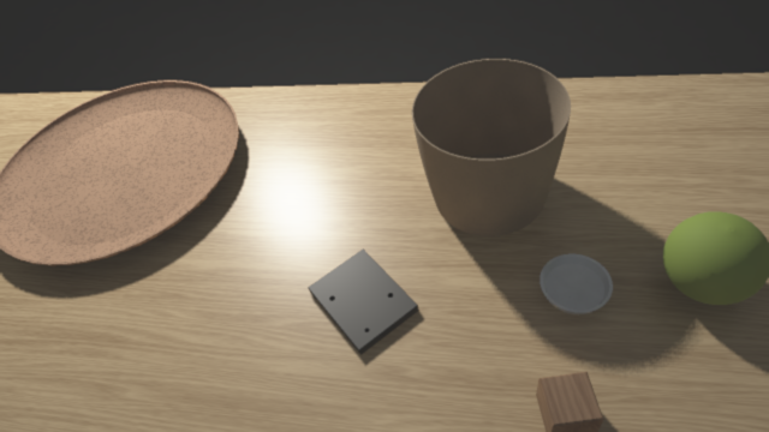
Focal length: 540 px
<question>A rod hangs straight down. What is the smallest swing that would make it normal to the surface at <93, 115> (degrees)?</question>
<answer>22 degrees</answer>
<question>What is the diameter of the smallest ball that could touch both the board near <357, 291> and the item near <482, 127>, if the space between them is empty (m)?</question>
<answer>0.075 m</answer>
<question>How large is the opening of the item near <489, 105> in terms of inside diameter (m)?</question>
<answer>0.120 m</answer>
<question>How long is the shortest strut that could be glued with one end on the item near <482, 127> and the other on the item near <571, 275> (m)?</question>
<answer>0.042 m</answer>
